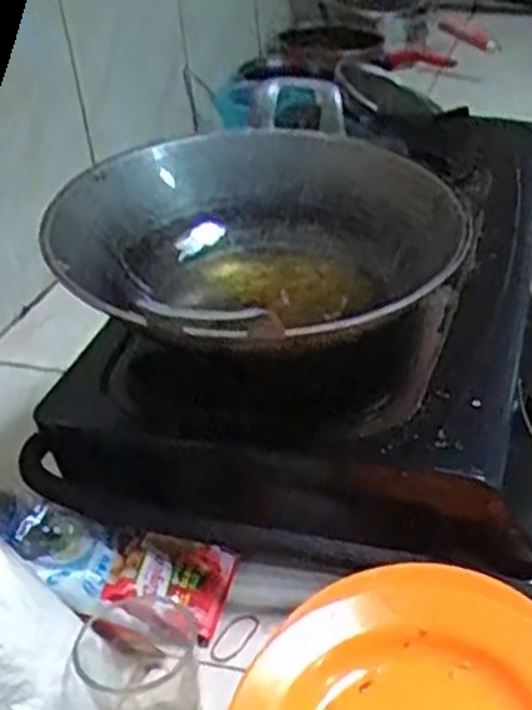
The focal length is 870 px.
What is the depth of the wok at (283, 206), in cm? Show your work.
Edge pixels: (44, 260), (471, 219)
True size ~ 32.2 cm
Apparent size = sqrt((471 - 44)**2 + (260 - 219)**2) = 429 px
Depth = focal length * true size / apparent size = 870 * 32.2 / 429 = 65.3 cm
